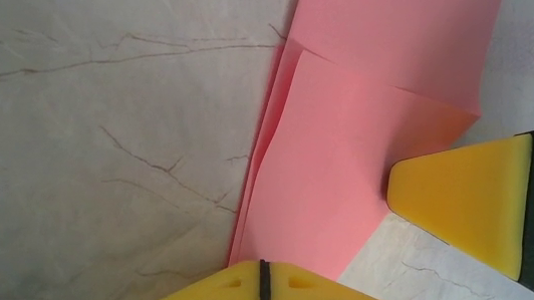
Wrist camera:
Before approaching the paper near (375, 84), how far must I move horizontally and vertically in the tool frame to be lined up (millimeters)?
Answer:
right: 32mm, up: 36mm
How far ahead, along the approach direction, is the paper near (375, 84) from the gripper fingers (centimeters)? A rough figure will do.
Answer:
4cm
